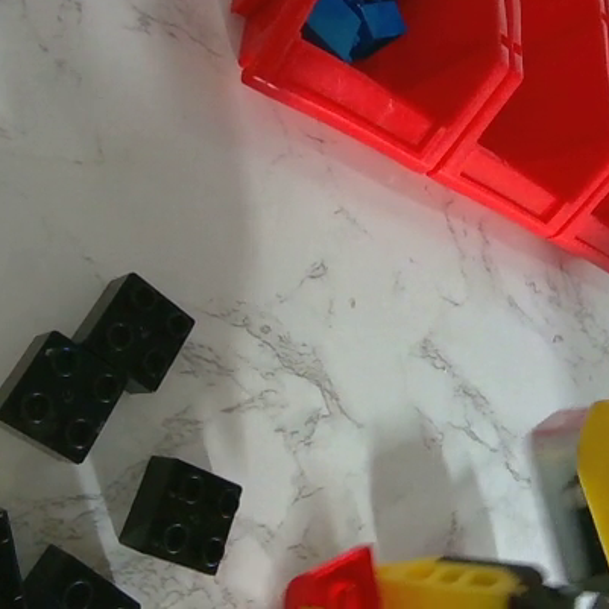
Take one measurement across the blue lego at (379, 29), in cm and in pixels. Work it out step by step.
Real size ~ 2.4 cm
Opposite edges: (379, 2), (379, 47)
Size in pixels = 47 - 2 = 45 px
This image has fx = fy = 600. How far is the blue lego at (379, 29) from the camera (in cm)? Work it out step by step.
Distance from the camera = focal length * real size / size in pixels = 600 * 2.4 / 45 = 32.0 cm
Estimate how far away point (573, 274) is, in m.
0.453
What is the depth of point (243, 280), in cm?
26.5
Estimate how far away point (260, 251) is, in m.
0.275
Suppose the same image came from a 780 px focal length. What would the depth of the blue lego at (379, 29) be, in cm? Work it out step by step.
Distance from the camera = focal length * real size / size in pixels = 780 * 2.4 / 45 = 41.6 cm
